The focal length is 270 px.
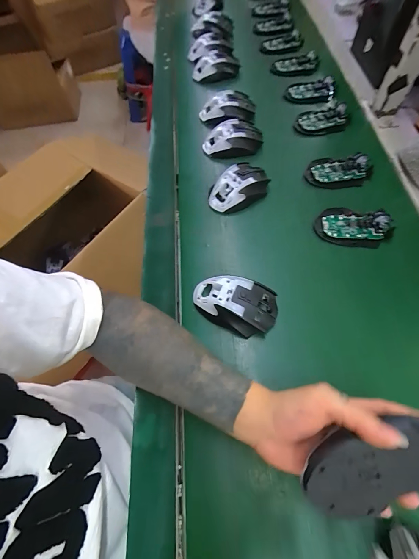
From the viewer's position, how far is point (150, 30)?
1.27 m

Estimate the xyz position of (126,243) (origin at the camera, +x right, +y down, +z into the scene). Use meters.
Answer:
(-0.197, -0.085, 0.647)

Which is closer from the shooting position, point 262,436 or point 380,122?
point 262,436

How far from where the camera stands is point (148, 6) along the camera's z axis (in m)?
1.25

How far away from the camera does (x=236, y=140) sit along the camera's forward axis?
0.51m

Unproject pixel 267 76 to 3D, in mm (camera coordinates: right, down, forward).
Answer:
(141, -494, 664)

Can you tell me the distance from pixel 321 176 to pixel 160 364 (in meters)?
0.42

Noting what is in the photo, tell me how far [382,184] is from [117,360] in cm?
53.3

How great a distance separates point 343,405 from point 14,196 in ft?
2.75

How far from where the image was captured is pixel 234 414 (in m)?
0.26

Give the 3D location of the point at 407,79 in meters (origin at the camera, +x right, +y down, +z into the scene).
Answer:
(0.370, -0.373, 0.509)

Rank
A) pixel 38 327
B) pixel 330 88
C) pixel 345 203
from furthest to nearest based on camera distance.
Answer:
pixel 330 88 → pixel 345 203 → pixel 38 327

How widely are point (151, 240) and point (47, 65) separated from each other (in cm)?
191.6

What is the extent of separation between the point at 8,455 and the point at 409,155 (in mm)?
653

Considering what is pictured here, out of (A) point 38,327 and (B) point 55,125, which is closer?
(A) point 38,327

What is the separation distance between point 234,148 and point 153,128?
0.587 feet

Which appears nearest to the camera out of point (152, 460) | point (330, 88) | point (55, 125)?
point (152, 460)

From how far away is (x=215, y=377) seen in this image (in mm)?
274

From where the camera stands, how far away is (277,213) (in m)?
0.48

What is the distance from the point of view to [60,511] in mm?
240

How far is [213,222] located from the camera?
47.0 centimetres

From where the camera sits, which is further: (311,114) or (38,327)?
(311,114)

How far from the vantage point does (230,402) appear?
264 mm
